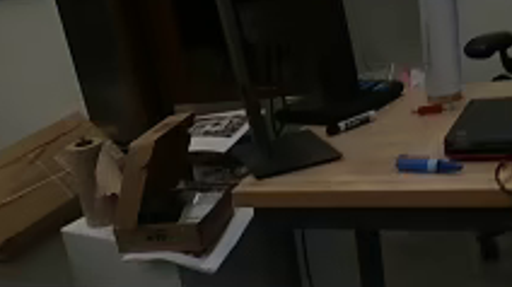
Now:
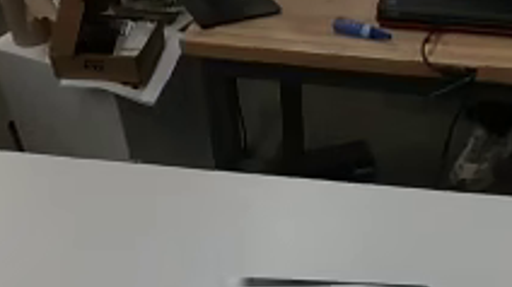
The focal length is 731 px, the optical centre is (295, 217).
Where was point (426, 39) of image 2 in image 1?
[500, 165]
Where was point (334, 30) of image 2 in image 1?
[398, 168]
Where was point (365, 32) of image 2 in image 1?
[432, 166]
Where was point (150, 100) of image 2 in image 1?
[212, 267]
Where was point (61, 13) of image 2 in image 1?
[124, 183]
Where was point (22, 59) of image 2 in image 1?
[91, 239]
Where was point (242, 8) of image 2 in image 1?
[300, 157]
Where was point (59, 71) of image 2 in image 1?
[122, 245]
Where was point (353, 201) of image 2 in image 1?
out of view
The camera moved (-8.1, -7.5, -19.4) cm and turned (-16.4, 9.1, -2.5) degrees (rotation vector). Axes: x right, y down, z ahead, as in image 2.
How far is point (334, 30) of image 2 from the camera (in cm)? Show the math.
Match in image 1: (398, 168)
Lens distortion: small
Without the rotation = (398, 168) rotated by (16.4, -9.1, 2.5) degrees = (290, -49)
Parallax in y = -49 - 30 = -79 px
Pixels from centre = -49 - 217 = -266 px
Depth = (focal length × move down - pixels from centre × move ahead) / parallax = (731 × (-7.5) - (-266) × (-19.4)) / (-79) = (-5482.5 - 5160.4) / (-79) = -10642.9 / (-79) = 134.7 cm
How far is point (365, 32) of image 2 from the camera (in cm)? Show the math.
Match in image 1: (432, 166)
Lens distortion: small
Without the rotation = (432, 166) rotated by (16.4, -9.1, 2.5) degrees = (325, -48)
Parallax in y = -48 - 32 = -80 px
Pixels from centre = -48 - 217 = -265 px
Depth = (focal length × move down - pixels from centre × move ahead) / parallax = (731 × (-7.5) - (-265) × (-19.4)) / (-80) = (-5482.5 - 5141) / (-80) = -10623.5 / (-80) = 132.8 cm
